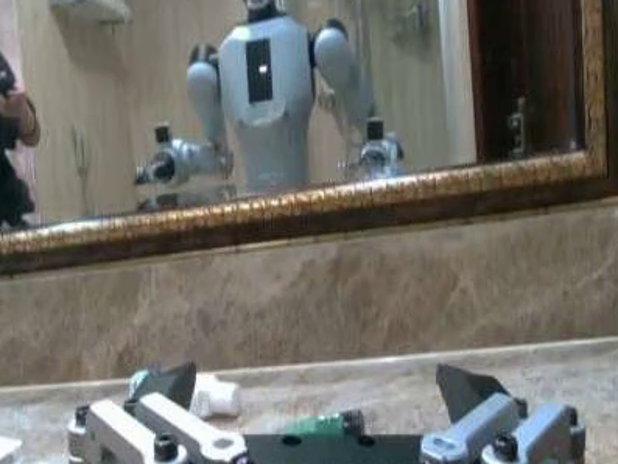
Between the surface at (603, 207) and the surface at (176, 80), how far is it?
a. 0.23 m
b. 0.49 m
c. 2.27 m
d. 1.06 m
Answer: c
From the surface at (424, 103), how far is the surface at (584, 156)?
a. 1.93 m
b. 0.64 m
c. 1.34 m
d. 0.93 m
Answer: a
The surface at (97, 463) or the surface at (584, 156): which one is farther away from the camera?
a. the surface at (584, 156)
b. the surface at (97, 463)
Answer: a
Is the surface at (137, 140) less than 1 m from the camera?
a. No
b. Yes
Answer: a
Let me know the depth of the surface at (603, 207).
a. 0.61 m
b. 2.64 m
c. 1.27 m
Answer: a
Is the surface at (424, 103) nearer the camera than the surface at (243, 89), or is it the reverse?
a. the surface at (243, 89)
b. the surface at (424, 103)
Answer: a
